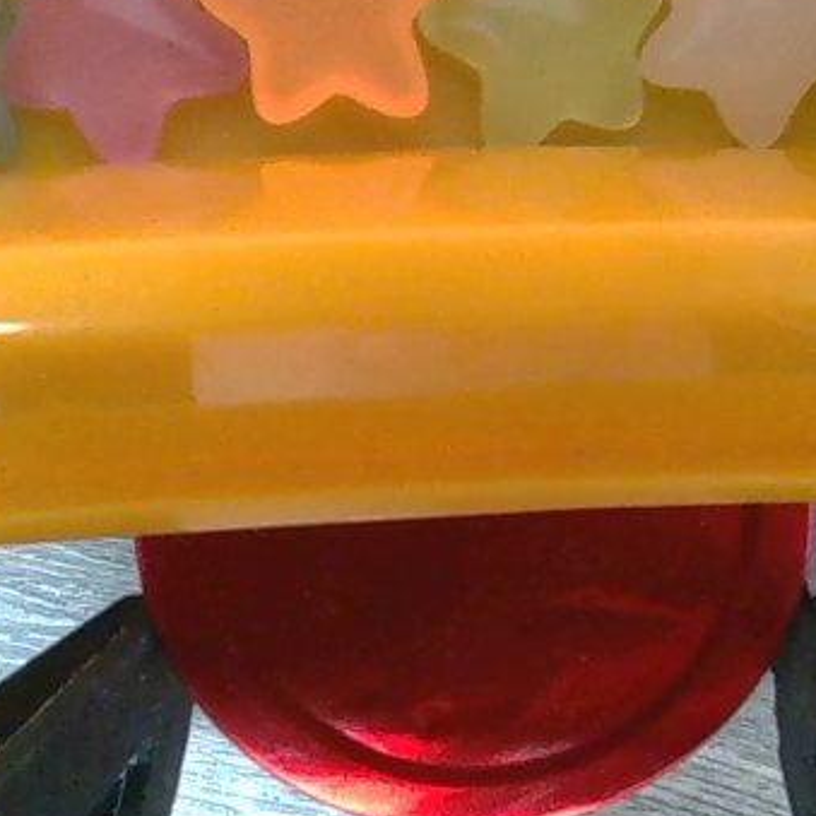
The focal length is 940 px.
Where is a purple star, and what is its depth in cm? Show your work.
Position in the image: (114, 44)
Edges: (8, 52), (236, 36)
Apparent size = √((236 − 8)² + (52 − 36)²) = 229 px
Physical size ≈ 2.0 cm
Depth = focal length × physical size / apparent size = 940 × 2.0 / 229 = 8.2 cm
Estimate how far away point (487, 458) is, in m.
0.06
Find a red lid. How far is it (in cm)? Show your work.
Position in the image: (494, 672)
Edges: (194, 690), (771, 658)
Apparent size = √((771 − 194)² + (690 − 658)²) = 578 px
Physical size ≈ 5.6 cm
Depth = focal length × physical size / apparent size = 940 × 5.6 / 578 = 9.1 cm
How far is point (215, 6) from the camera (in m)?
0.08
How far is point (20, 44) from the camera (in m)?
0.08
